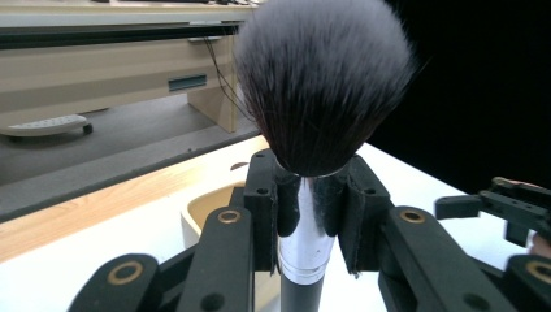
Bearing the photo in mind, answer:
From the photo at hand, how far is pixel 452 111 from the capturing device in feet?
2.904

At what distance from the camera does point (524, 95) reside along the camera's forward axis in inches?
29.37

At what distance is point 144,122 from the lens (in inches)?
72.46

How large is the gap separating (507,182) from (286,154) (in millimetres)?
301

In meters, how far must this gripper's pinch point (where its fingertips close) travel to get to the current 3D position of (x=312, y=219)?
0.029

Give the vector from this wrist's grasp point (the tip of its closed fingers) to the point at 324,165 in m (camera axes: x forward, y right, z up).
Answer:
(-0.036, 0.004, 0.005)

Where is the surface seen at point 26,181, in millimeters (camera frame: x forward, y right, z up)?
(1300, -1160, -118)

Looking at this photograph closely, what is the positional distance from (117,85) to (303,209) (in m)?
1.427

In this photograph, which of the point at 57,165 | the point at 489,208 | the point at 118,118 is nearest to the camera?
the point at 489,208

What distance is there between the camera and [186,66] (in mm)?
1429

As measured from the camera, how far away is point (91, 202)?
414 millimetres

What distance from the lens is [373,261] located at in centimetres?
8.3

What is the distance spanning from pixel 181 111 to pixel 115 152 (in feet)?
2.005

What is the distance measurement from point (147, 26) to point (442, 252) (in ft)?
3.705

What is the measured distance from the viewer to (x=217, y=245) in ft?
0.204

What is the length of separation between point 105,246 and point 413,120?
3.196 feet

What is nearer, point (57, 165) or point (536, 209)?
point (536, 209)

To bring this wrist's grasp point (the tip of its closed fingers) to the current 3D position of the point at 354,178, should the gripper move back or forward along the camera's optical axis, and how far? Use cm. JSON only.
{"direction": "back", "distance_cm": 2.8}

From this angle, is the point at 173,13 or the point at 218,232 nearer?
the point at 218,232

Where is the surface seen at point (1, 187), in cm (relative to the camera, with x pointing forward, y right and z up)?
(125.2, -122.4, -14.2)

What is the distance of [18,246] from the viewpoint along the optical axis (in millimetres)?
342

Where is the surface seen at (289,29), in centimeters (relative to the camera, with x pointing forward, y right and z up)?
(6.3, 0.3, 2.8)

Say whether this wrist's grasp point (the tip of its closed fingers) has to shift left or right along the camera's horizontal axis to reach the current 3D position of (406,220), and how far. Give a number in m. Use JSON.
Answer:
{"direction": "right", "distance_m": 0.023}

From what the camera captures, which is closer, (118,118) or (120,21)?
(120,21)

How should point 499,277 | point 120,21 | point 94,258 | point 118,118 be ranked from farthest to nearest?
point 118,118, point 120,21, point 94,258, point 499,277

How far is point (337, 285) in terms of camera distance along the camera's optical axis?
1.034 ft

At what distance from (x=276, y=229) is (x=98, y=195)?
43.9 centimetres
